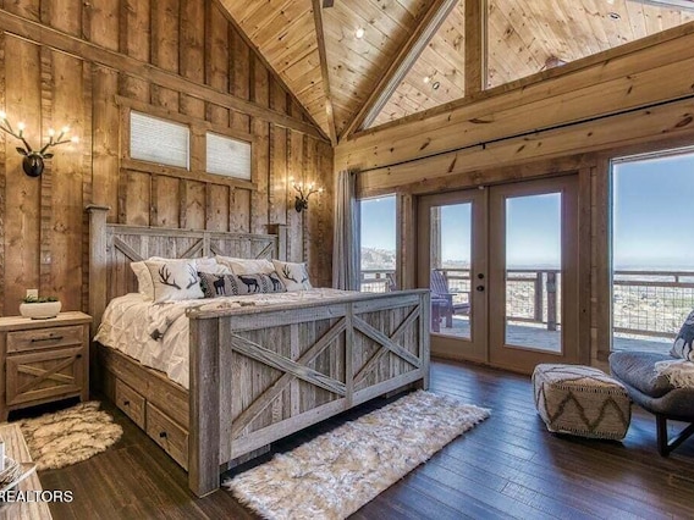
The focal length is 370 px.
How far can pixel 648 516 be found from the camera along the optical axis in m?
1.84

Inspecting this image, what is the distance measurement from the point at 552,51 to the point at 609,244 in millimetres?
2100

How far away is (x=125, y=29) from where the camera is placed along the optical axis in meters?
3.88

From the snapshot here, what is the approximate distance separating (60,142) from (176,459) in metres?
3.04

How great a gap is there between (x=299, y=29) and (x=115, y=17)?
6.56 ft

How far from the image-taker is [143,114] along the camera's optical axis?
4015 mm

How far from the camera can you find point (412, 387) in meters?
3.59

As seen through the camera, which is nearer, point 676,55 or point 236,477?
point 236,477

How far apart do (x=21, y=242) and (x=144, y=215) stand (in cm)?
105

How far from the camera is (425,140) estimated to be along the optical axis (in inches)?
194

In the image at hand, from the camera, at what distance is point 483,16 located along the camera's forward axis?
4334 millimetres

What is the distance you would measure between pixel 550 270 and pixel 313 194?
134 inches

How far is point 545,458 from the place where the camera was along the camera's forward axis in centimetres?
237

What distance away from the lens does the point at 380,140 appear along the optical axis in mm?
5443

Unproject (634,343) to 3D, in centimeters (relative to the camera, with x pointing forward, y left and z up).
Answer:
(369, -285, -83)

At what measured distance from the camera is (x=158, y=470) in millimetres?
2217

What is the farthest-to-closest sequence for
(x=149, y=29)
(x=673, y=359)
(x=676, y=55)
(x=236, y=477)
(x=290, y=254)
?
(x=290, y=254) → (x=149, y=29) → (x=676, y=55) → (x=673, y=359) → (x=236, y=477)

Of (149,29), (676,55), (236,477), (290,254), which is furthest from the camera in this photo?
(290,254)

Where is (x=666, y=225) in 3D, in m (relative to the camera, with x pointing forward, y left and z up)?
(3.41, -2.93, 0.32)

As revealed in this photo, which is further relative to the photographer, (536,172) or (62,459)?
(536,172)

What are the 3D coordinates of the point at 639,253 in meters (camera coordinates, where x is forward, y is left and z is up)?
(3.54, -2.79, 0.06)

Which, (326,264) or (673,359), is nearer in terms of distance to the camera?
(673,359)

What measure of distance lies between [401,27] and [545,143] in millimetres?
2386
